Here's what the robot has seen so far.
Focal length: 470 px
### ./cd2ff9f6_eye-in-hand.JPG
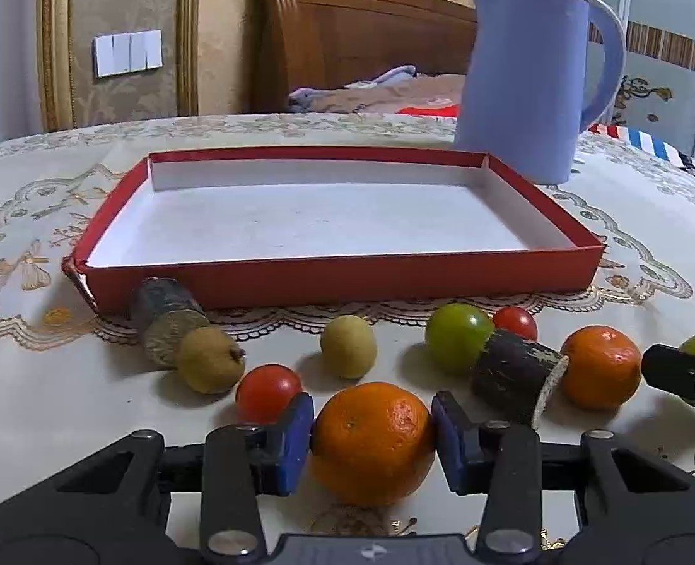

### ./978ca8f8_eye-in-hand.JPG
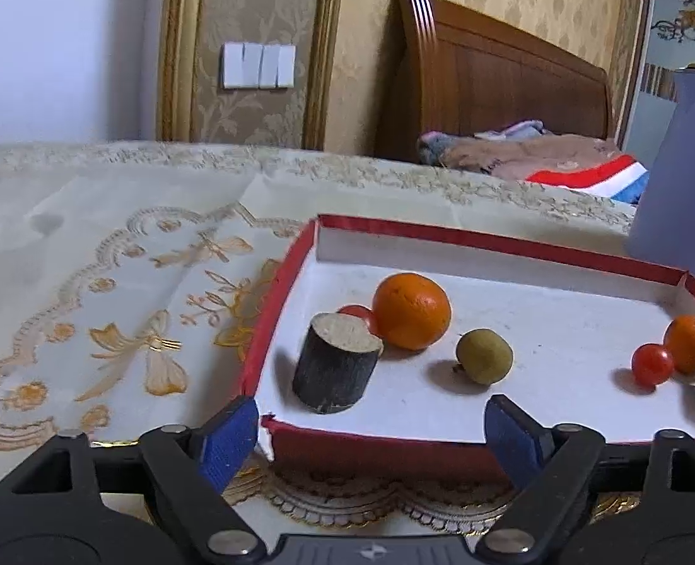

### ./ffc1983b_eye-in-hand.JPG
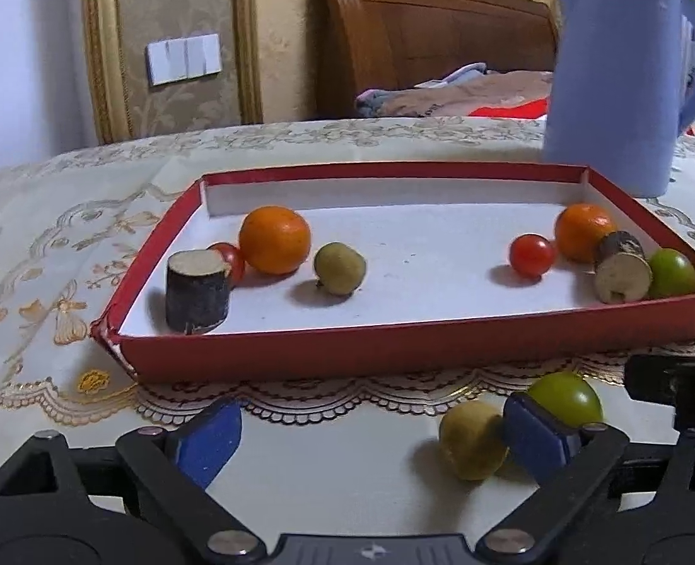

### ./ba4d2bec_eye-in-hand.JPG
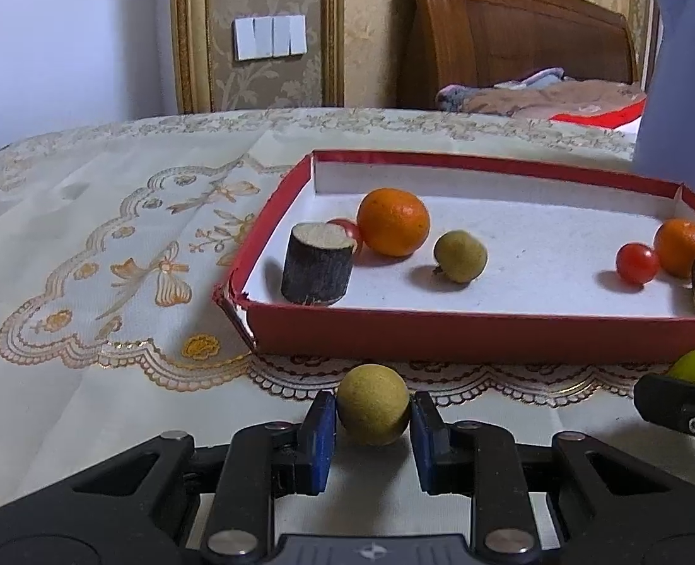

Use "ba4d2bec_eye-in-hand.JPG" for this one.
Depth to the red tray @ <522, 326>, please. Around 18.4 centimeters.
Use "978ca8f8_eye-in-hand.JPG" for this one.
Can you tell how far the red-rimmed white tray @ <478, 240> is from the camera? Its depth is about 33.0 centimeters.
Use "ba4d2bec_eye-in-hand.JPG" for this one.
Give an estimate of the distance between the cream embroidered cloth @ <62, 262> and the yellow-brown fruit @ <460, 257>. Around 26.2 centimeters.
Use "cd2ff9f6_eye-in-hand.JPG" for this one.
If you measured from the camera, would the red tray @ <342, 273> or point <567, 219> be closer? The red tray @ <342, 273>, it seems.
